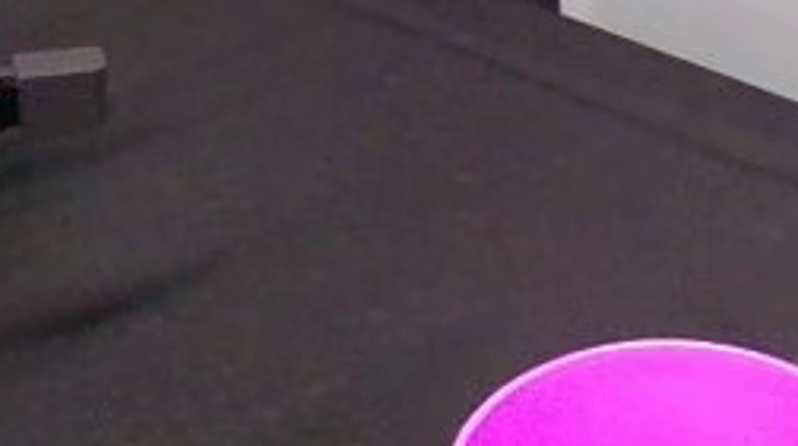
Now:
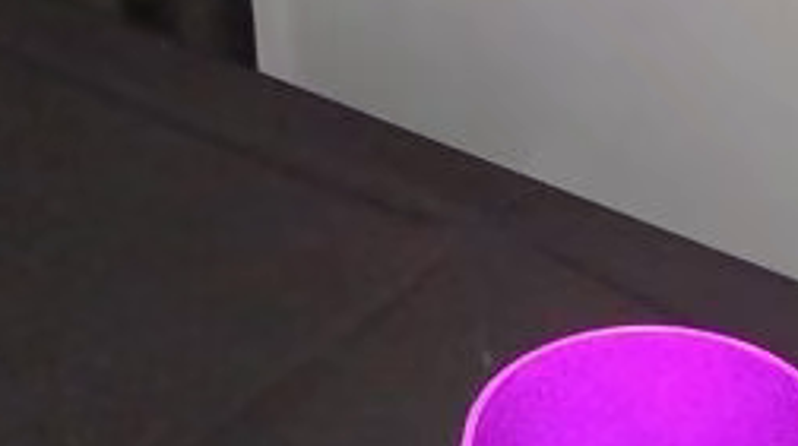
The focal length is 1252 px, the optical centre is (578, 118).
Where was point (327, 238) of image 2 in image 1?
[784, 230]
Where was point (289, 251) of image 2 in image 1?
[745, 241]
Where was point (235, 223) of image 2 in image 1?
[674, 205]
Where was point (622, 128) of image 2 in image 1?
out of view
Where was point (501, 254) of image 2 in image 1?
out of view
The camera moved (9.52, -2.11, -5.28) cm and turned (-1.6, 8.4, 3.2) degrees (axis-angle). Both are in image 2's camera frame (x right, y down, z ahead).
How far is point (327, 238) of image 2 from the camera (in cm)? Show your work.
In image 1: (784, 230)
Lens distortion: small
Corrected for the turn = (784, 230) rotated by (1.6, -8.4, -3.2) degrees = (603, 187)
Parallax in x = 603 - 327 = 276 px
Pixels from centre = 603 - 578 = 25 px
Depth = (focal length * move right - pixels from centre * move ahead) / parallax = (1252 * 9.52 - 25 * (-5.28)) / 276 = (11919.04 - (-132)) / 276 = 12051.04 / 276 = 43.7 cm
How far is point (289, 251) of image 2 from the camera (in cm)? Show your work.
In image 1: (745, 241)
Lens distortion: small
Corrected for the turn = (745, 241) rotated by (1.6, -8.4, -3.2) degrees = (566, 200)
Parallax in x = 566 - 289 = 277 px
Pixels from centre = 566 - 578 = -12 px
Depth = (focal length * move right - pixels from centre * move ahead) / parallax = (1252 * 9.52 - (-12) * (-5.28)) / 277 = (11919.04 - 63.36) / 277 = 11855.68 / 277 = 42.8 cm
